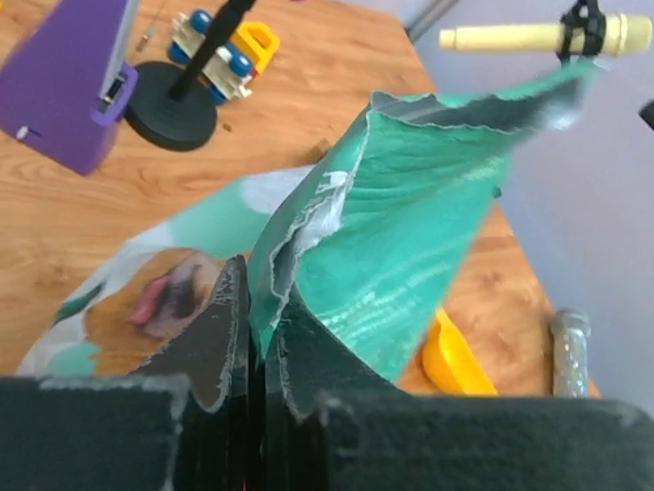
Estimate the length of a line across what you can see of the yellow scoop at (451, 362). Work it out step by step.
Physical size ≈ 5.4 cm
Endpoints: (428, 376), (470, 351)
Apparent size = √((470 - 428)² + (376 - 351)²) = 49 px
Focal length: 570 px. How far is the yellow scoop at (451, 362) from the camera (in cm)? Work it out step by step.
Distance from the camera = focal length · physical size / apparent size = 570 · 5.4 / 49 = 62.8 cm
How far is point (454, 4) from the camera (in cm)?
99.9
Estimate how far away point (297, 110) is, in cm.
72.8
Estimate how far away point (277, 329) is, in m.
0.098
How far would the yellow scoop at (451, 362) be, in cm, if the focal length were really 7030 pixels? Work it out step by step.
Distance from the camera = focal length · physical size / apparent size = 7030 · 5.4 / 49 = 774.7 cm
